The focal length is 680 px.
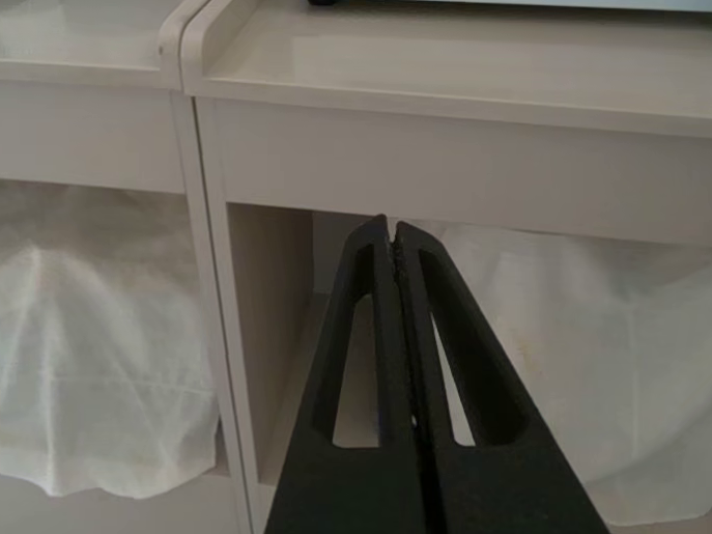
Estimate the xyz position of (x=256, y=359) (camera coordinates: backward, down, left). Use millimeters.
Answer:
(-699, 94, 102)

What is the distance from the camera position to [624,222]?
19.73 inches

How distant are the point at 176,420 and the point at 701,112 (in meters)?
0.617

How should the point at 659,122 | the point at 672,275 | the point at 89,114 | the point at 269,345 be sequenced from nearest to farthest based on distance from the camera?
the point at 659,122 → the point at 89,114 → the point at 672,275 → the point at 269,345

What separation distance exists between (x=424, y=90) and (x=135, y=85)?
0.203 m

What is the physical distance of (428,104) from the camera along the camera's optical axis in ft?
1.489

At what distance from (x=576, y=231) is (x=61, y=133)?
397 millimetres

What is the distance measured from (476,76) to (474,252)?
0.723 feet

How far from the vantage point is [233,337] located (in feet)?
2.084

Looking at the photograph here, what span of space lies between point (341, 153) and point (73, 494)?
2.042 feet

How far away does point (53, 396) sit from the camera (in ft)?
2.558

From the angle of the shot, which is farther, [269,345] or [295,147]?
[269,345]

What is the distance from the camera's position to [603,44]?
1.719ft

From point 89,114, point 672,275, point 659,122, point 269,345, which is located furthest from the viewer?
point 269,345

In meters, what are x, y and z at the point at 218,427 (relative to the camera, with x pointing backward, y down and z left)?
(-0.815, 0.192, 0.165)

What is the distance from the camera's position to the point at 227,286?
596 mm

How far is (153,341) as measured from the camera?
0.780m

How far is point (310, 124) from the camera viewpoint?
0.480 meters

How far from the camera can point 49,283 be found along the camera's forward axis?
0.754 metres

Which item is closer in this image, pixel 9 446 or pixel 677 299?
pixel 677 299

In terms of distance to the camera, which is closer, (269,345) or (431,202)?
(431,202)

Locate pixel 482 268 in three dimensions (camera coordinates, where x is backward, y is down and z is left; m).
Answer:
(-0.666, 0.000, -0.123)

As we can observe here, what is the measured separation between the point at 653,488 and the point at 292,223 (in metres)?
0.495
